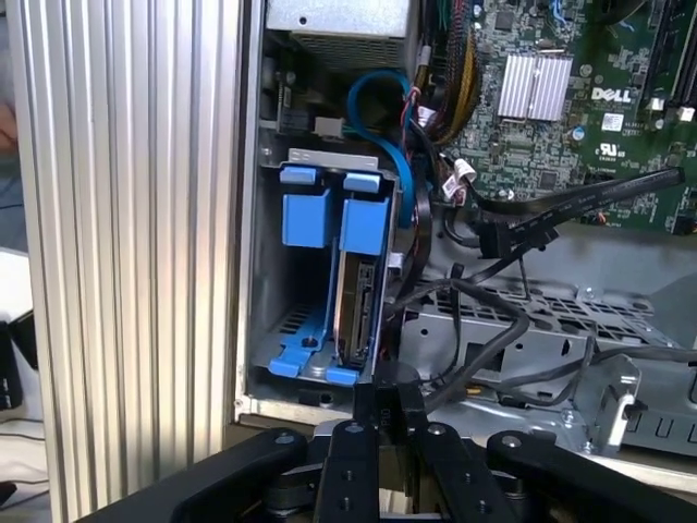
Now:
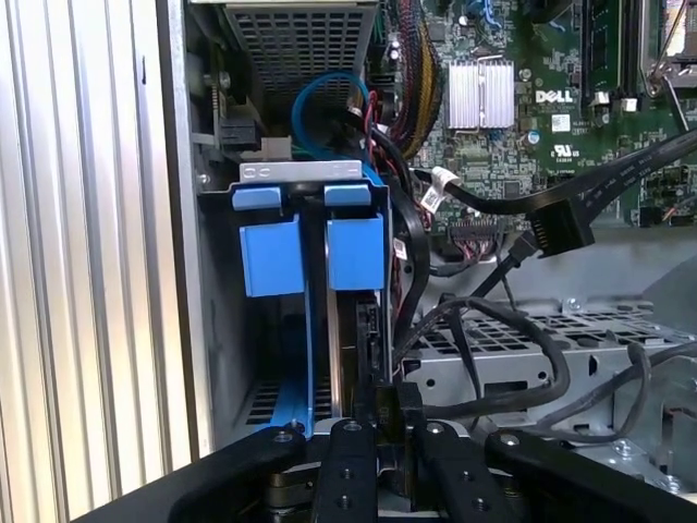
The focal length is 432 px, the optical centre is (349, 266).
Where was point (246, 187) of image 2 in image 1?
[292, 166]
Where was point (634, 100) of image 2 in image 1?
[691, 110]
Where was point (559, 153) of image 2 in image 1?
[604, 151]
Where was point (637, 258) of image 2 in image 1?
[666, 263]
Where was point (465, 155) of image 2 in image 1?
[510, 141]
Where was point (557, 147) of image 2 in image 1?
[603, 145]
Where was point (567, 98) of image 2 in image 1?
[625, 98]
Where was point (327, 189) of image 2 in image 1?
[348, 176]
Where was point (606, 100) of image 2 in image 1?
[659, 107]
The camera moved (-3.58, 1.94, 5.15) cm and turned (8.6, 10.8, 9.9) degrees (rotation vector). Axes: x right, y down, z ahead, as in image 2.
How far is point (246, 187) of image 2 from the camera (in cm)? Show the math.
Same point in image 1: (292, 166)
Lens distortion: small
Corrected for the turn = (292, 166) rotated by (-8.6, -10.8, -9.9) degrees = (197, 248)
Disparity in y = 248 - 187 = 61 px
Pixels from centre = 248 - 266 = -18 px
Depth = (focal length × move down - pixels from centre × move ahead) / disparity = (432 × 1.94 - (-18) × 5.15) / 61 = (838.08 - (-92.7)) / 61 = 930.78 / 61 = 15.3 cm
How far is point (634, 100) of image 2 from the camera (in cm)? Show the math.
Same point in image 1: (691, 110)
Lens distortion: small
Corrected for the turn = (691, 110) rotated by (-8.6, -10.8, -9.9) degrees = (542, 152)
Disparity in x = 542 - 634 = -92 px
Pixels from centre = 542 - 349 = 193 px
Depth = (focal length × move right - pixels from centre × move ahead) / disparity = (432 × (-3.58) - 193 × 5.15) / (-92) = (-1546.56 - 993.95) / (-92) = -2540.51 / (-92) = 27.6 cm
